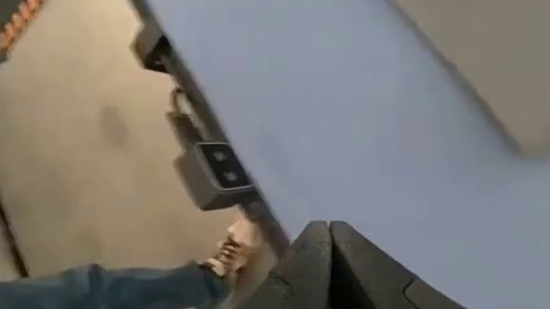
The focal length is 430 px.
Between pixel <276, 292> and pixel <60, 125>, the object deeper in the scene is pixel <60, 125>.
As for pixel <273, 284> and pixel <93, 42>, the farther away is pixel <93, 42>.
Comparing pixel <406, 301> and pixel <186, 130>, the smaller distance from the camera belongs to pixel <406, 301>.
Straight-line distance, pixel <60, 125> to pixel <93, 42>: 37.7 centimetres.
The distance from pixel <186, 130> to pixel <406, 301> is 29.6 centimetres.
The estimated depth of pixel <68, 26> from the camera is 176.9 centimetres.
Pixel <273, 284> lies at a distance from pixel <68, 26> of about 197.2 centimetres.
